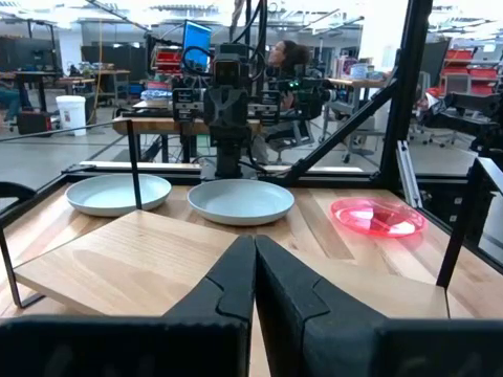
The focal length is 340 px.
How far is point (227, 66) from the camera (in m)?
0.580
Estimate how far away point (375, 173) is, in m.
0.821
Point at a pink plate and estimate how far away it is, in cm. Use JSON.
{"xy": [375, 216], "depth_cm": 62.9}
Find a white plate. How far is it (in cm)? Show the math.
Pixel: (234, 202)
Opposite edges: (189, 202), (293, 202)
Apparent span = 293 − 189 = 104 px
Real span ≈ 19.3 cm
Distance = focal length × real span / apparent span = 340 × 19.3 / 104 = 63.1 cm
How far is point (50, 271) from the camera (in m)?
0.360
